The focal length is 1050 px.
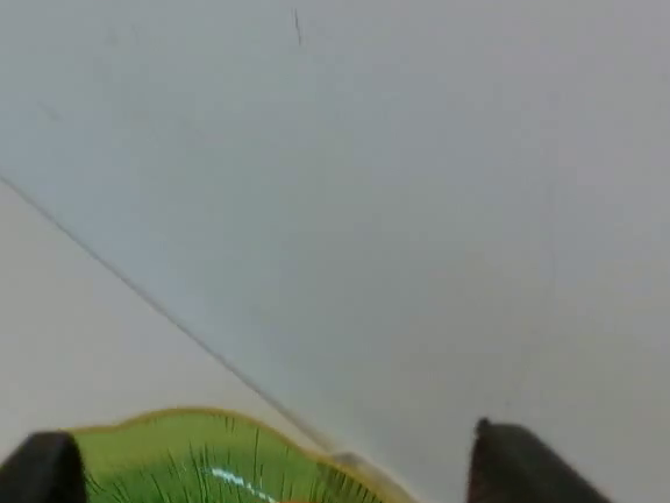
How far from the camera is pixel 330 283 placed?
43.0 centimetres

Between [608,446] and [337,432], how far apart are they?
0.481ft

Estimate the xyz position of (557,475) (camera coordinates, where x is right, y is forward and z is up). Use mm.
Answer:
(22, 109, -22)

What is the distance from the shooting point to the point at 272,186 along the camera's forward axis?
412 millimetres

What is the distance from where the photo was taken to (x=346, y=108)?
354mm

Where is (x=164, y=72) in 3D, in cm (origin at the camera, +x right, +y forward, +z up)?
(-6.7, 40.8, 7.0)

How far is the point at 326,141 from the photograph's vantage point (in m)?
0.37

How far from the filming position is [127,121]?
449mm

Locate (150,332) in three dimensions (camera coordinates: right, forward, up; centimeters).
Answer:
(-9.4, 53.4, -4.2)

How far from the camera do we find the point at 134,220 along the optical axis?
50.2 cm

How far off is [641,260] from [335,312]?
6.07 inches

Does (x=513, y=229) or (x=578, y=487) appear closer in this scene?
(x=578, y=487)

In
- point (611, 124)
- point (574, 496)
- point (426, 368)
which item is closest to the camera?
point (574, 496)

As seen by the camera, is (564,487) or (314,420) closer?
(564,487)

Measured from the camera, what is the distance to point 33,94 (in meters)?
0.49

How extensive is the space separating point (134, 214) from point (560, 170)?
0.25 metres

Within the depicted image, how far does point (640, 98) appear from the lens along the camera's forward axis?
0.916 ft

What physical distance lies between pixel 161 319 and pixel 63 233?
7.5cm

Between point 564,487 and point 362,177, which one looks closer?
point 564,487

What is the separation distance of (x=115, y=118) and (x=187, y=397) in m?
0.15

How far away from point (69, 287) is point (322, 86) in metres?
0.24

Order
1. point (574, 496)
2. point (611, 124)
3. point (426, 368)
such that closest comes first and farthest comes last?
point (574, 496) < point (611, 124) < point (426, 368)

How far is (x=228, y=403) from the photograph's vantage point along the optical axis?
20.51 inches
